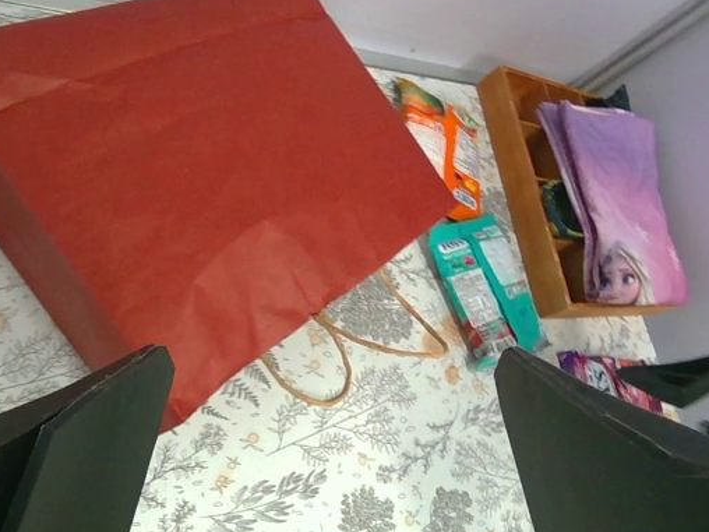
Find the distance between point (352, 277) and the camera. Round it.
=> 0.40 m, roughly.
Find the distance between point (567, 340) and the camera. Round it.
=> 0.70 m, roughly.
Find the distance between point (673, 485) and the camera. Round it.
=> 0.07 m, roughly.
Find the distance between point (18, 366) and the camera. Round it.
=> 0.37 m, roughly.
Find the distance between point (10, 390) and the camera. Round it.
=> 0.36 m, roughly.
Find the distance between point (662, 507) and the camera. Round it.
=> 0.07 m, roughly.
